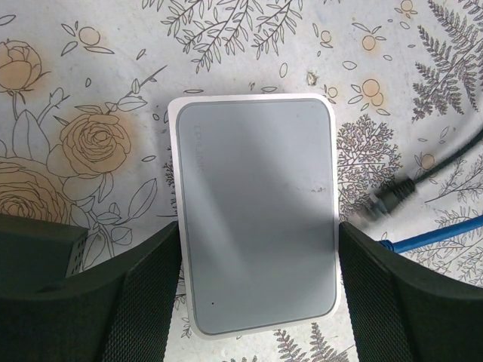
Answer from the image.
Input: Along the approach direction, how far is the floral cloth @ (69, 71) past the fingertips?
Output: 1.5 in
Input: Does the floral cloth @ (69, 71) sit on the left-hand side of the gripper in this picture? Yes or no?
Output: Yes
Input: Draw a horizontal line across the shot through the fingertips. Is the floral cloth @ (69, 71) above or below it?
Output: Above
